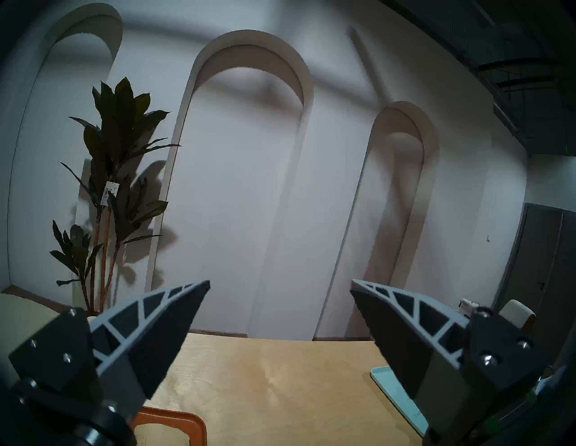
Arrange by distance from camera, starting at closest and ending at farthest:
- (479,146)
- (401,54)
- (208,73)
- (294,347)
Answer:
(294,347) → (208,73) → (401,54) → (479,146)

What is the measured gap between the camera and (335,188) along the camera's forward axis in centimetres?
158.1

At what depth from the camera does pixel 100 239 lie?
1.092m

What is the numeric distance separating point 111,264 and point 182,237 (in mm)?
474

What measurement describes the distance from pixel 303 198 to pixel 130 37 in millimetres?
1500

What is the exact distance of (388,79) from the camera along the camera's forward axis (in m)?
1.549

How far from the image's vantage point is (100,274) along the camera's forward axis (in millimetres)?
1164

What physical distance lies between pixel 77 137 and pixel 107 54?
0.592 meters

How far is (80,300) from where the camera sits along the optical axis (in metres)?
1.147

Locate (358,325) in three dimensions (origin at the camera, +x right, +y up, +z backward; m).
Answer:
(0.744, -1.043, -2.113)

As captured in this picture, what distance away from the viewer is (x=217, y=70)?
1.383 metres

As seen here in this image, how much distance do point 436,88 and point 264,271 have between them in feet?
7.214

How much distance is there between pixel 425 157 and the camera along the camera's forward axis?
1997 millimetres

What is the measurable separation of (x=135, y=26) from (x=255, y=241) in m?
1.637

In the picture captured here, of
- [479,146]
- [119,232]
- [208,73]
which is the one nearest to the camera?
[119,232]

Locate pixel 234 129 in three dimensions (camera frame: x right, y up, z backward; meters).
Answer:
(-0.345, 0.646, -1.485)

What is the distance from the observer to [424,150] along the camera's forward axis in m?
2.000

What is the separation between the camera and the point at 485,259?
2.599 metres

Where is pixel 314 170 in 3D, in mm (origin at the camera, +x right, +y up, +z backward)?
(211, 359, -1511)

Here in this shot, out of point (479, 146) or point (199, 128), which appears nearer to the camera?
point (199, 128)

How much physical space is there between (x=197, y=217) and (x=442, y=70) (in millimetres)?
2520

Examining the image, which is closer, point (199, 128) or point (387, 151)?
point (199, 128)

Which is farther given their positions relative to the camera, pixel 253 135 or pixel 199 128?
pixel 253 135
